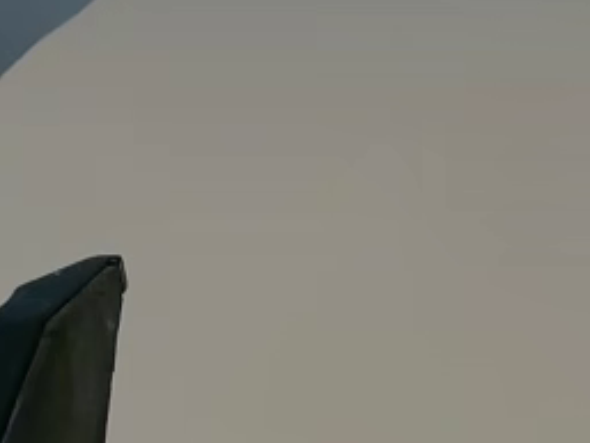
the surface at 30,425 camera distance ... 9 centimetres
less depth (the surface at 49,375 vs the surface at 384,430) ... the surface at 49,375
distance from camera to the surface at 478,409 ... 28 centimetres
the surface at 306,393 z distance from camera ... 29 centimetres
the surface at 331,391 range from camera ... 29 centimetres
